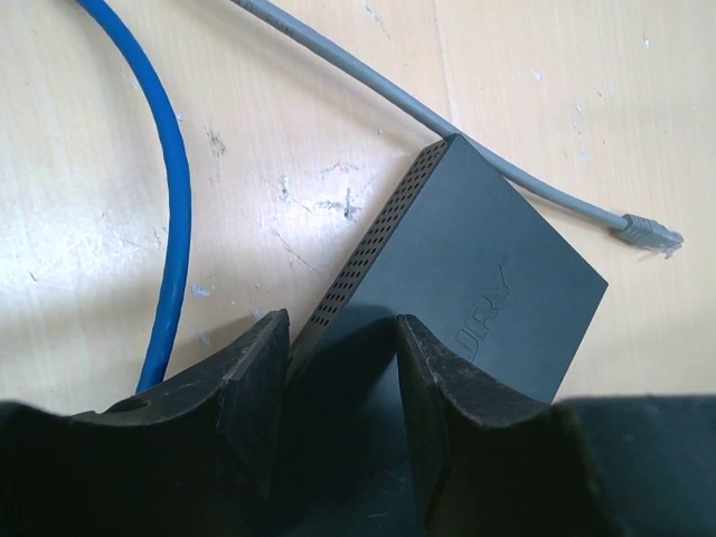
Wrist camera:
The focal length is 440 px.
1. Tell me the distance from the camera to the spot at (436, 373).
92 mm
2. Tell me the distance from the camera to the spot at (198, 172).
148 mm
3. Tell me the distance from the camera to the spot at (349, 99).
170 mm
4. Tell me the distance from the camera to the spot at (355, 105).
171 mm
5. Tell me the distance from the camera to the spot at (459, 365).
97 mm
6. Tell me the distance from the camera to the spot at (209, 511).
76 mm
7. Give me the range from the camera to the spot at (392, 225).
153 mm
